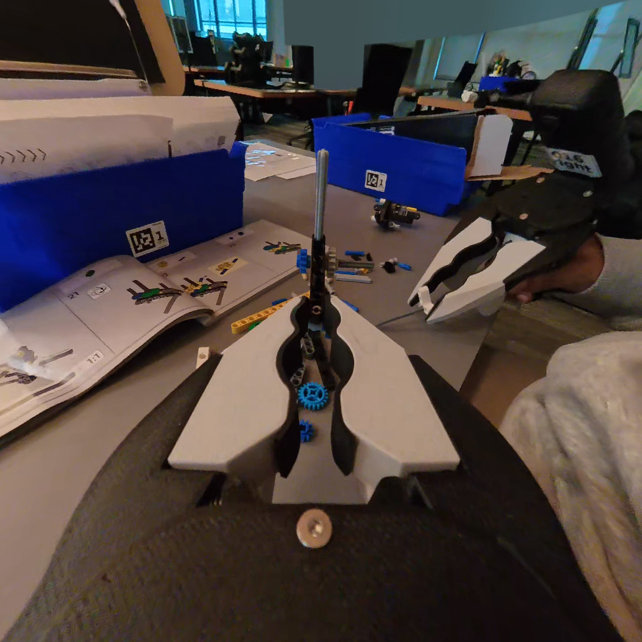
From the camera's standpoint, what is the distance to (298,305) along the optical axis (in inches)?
4.77

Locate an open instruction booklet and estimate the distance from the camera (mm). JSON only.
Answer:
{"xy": [126, 302], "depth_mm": 247}

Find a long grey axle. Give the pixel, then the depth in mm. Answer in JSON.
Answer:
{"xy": [321, 190], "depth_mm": 142}

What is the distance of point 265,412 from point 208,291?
0.246m

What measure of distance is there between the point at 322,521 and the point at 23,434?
22.5 cm

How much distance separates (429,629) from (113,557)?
0.050 meters

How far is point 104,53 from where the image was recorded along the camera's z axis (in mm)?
367

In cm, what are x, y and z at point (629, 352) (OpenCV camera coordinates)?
(17.2, 1.7, 16.5)

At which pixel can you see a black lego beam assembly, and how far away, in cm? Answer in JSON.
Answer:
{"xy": [317, 267], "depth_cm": 15.9}

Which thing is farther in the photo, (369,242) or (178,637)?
(369,242)

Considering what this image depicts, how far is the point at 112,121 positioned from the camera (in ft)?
0.777

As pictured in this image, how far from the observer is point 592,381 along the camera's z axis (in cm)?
15.1

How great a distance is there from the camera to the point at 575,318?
1421mm

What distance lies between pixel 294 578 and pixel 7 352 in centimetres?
28.7

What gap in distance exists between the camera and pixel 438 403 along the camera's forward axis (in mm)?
78

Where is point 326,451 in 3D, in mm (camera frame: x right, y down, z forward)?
(4, 82, 186)

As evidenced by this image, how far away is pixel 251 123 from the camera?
15.706 ft

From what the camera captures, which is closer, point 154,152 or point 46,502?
point 46,502

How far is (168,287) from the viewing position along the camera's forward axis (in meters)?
0.266

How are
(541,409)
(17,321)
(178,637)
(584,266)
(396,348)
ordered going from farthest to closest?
(584,266) > (17,321) > (541,409) > (396,348) > (178,637)
